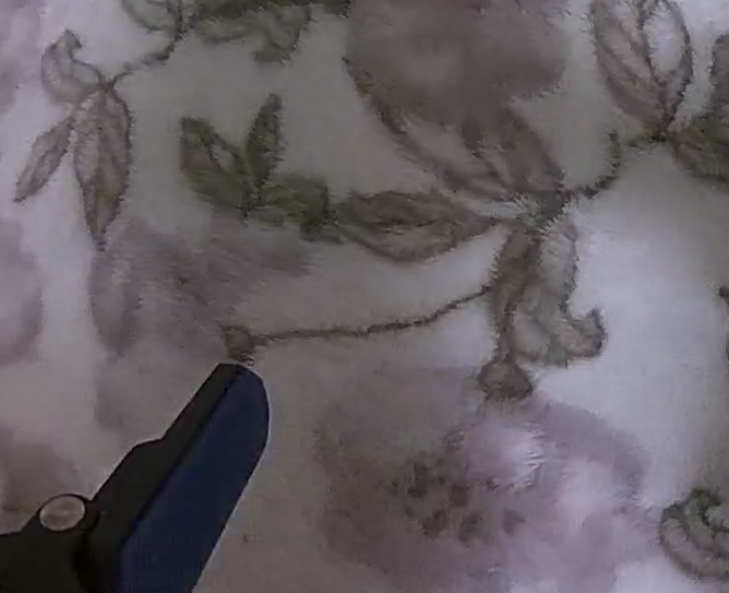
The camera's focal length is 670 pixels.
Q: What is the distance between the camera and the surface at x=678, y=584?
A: 13.3 centimetres
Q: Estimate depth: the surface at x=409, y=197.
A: 15.5 centimetres
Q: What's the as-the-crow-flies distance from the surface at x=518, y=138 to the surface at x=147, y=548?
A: 11.9 centimetres
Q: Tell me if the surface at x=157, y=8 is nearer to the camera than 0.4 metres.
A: Yes
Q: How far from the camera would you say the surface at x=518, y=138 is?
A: 15.1 centimetres
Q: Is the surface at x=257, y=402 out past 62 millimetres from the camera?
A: Yes
